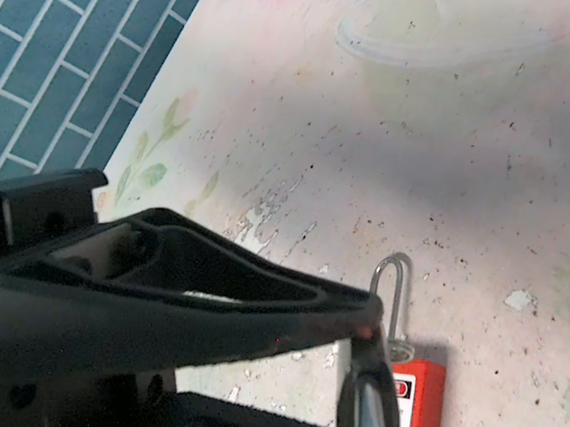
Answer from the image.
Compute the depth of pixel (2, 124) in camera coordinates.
28.6 in

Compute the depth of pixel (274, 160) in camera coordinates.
19.0 in

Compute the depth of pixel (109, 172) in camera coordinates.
28.4 in

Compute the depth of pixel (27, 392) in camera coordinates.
5.3 in

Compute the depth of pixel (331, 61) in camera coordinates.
18.6 in

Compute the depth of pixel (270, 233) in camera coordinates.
17.9 in

